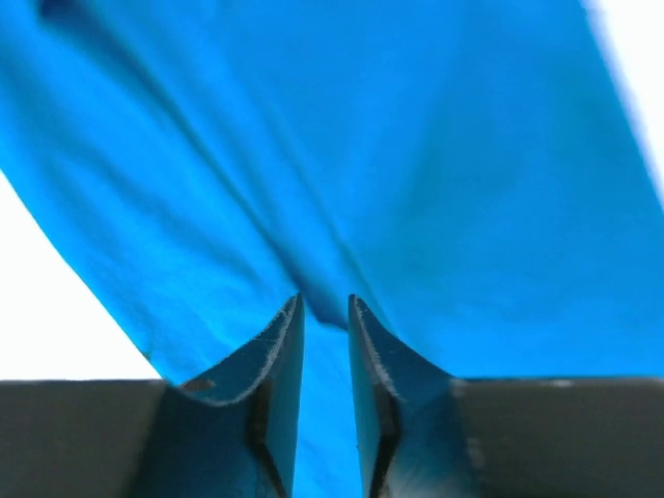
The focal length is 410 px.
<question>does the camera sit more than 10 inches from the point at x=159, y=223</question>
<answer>No</answer>
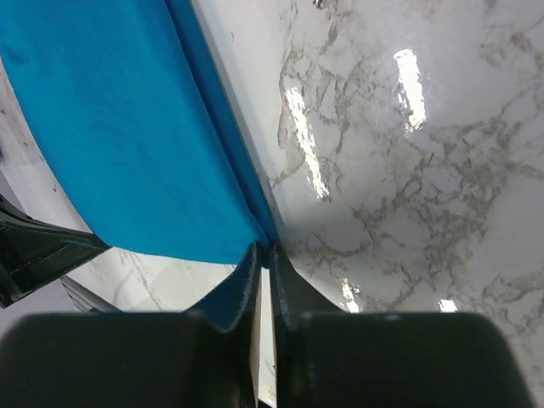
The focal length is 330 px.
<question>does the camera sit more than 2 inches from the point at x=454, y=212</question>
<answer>Yes</answer>
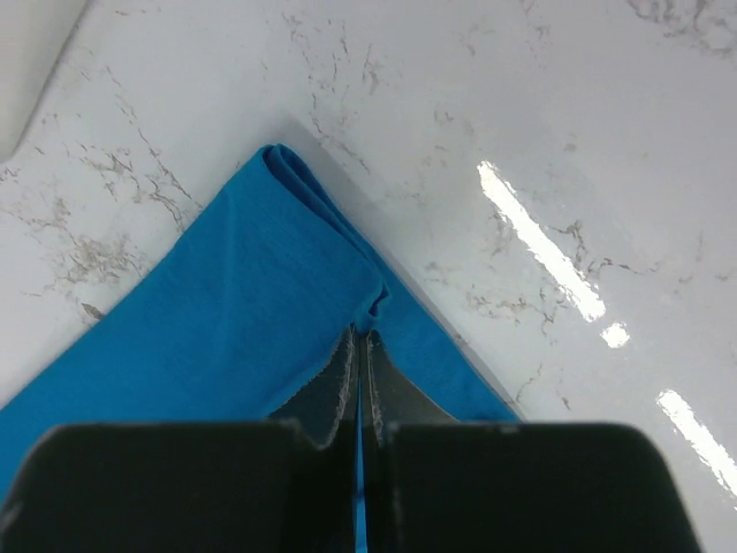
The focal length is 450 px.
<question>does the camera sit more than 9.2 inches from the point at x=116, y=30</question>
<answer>No</answer>
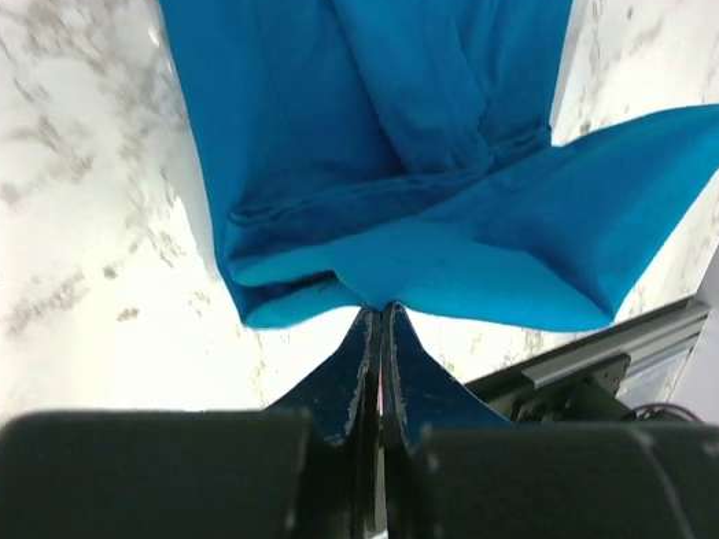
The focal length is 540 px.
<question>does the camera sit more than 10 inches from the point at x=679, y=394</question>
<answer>Yes</answer>
